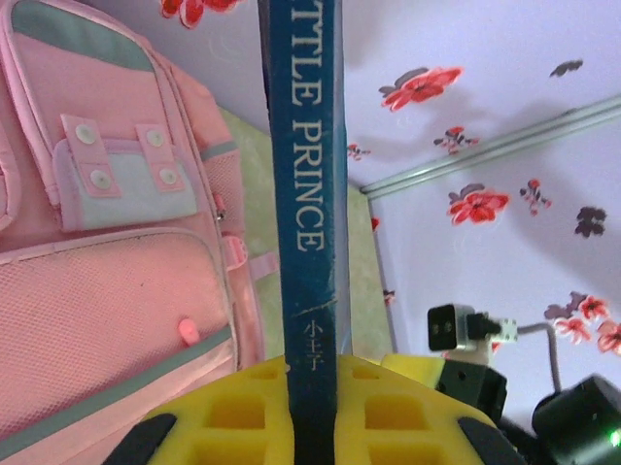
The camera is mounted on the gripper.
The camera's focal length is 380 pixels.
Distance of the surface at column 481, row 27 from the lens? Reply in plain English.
About 46.8 centimetres from the camera.
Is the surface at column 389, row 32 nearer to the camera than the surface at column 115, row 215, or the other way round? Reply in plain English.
The surface at column 115, row 215 is nearer the lens.
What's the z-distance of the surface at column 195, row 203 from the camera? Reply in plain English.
Looks like 33.4 centimetres.
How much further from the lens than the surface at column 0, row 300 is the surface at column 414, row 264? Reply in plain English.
63.4 centimetres more distance.
